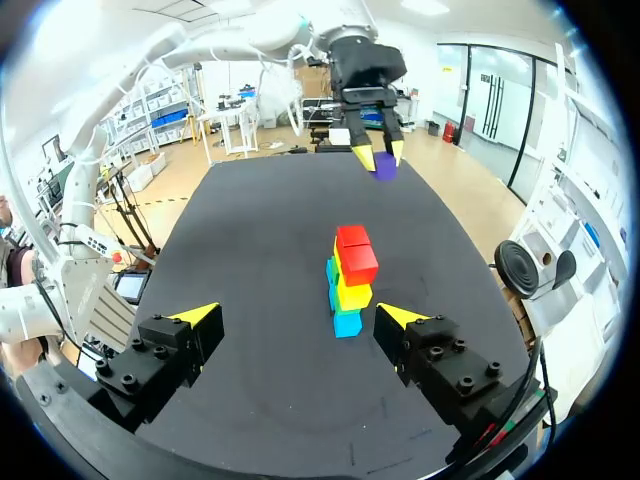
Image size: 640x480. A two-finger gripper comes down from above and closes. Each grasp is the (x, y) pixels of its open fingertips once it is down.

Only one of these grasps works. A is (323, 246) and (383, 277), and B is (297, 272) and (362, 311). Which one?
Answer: A

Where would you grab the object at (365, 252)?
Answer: [[321, 277], [383, 262]]

